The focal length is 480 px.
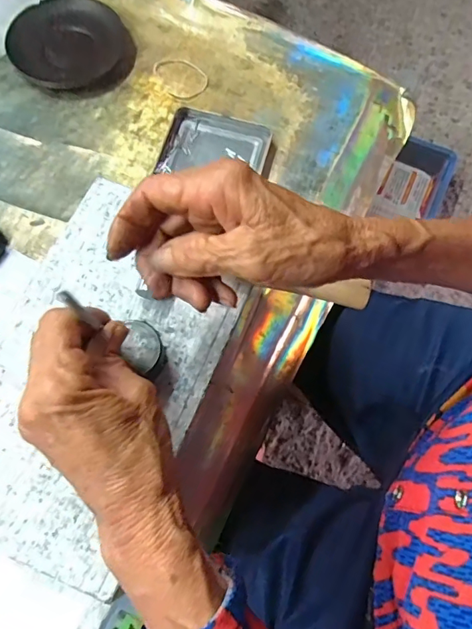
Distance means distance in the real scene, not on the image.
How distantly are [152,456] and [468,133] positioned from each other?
123.5cm

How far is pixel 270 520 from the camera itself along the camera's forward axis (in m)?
0.41

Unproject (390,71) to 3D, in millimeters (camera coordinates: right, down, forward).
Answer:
(410, -644, 1271)

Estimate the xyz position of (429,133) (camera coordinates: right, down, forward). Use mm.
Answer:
(479, -448, 1177)

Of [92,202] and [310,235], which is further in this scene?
[92,202]

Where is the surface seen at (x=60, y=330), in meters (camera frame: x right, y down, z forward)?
(-0.081, 0.008, 0.226)

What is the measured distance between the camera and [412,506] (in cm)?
32.4

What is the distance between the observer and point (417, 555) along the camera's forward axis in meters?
0.30

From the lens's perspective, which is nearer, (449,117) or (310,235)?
(310,235)

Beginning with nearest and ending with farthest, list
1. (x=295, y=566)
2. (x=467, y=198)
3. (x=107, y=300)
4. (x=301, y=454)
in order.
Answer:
(x=107, y=300), (x=295, y=566), (x=301, y=454), (x=467, y=198)

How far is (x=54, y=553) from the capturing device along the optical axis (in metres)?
0.27

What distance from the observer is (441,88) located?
1.22 m

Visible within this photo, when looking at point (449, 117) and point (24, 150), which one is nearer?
point (24, 150)

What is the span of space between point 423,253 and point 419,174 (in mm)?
956

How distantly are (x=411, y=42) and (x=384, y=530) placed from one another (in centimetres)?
136.9

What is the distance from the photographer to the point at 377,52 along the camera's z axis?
1280mm

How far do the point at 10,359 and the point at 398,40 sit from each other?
1.39m

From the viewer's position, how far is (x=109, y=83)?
1.654 ft

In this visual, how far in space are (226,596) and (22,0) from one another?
0.62m

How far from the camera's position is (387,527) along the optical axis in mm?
340

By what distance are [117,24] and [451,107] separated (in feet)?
3.20

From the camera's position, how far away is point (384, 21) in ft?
4.38

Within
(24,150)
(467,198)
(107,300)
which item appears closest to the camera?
(107,300)
